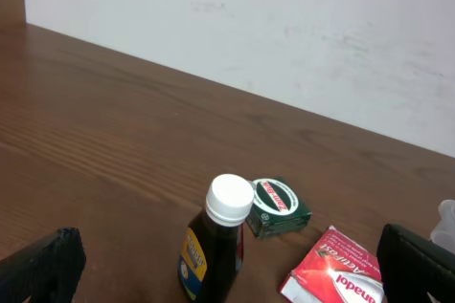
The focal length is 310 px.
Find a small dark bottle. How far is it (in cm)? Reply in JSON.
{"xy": [212, 249], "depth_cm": 20.7}
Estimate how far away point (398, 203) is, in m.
0.427
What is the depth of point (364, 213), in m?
0.392
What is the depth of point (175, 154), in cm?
40.2
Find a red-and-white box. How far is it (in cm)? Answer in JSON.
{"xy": [334, 277], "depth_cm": 25.5}
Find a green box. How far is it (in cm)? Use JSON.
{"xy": [280, 215], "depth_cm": 31.4}
